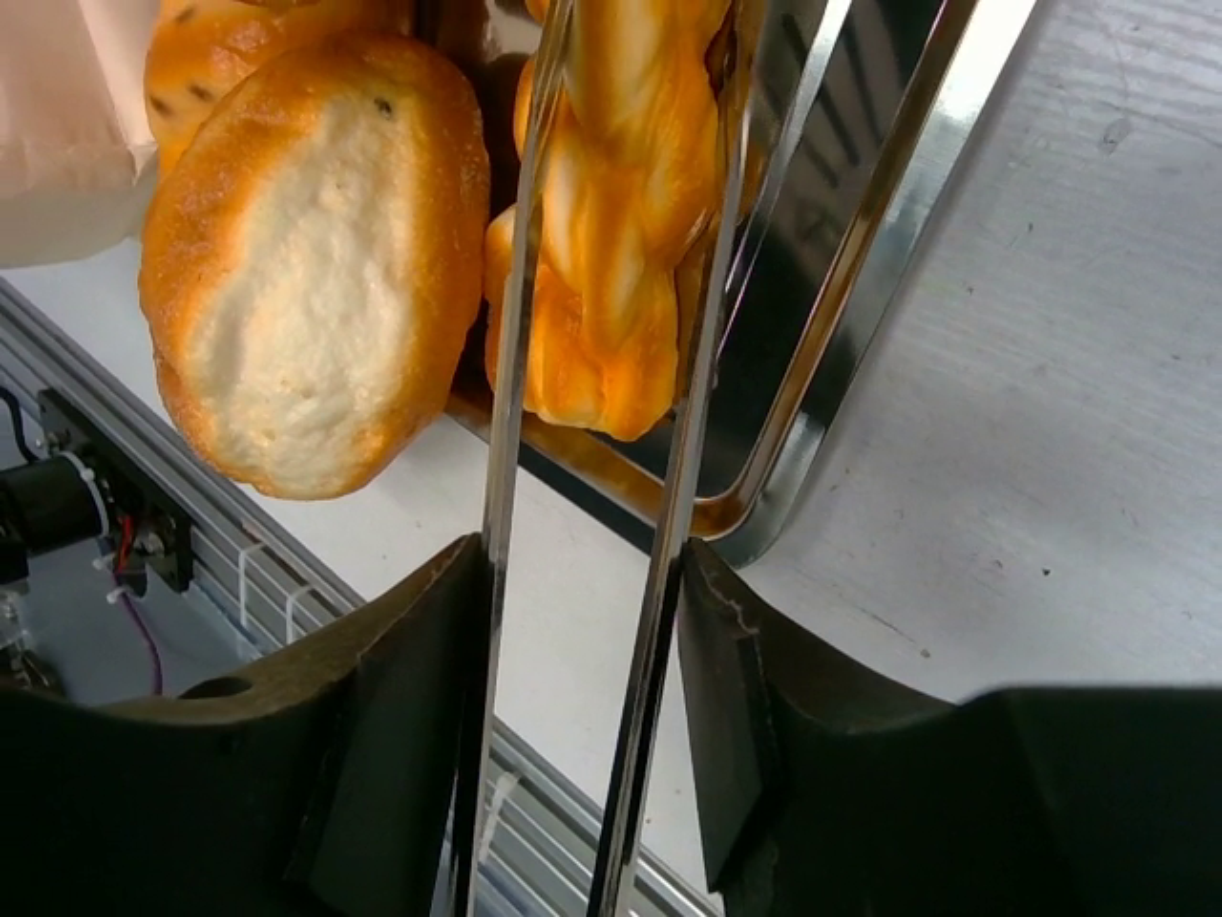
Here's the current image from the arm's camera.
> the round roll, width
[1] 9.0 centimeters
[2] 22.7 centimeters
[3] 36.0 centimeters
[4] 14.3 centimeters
[1] 9.0 centimeters
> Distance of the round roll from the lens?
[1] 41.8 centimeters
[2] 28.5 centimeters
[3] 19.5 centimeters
[3] 19.5 centimeters
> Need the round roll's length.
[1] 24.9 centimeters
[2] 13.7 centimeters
[2] 13.7 centimeters
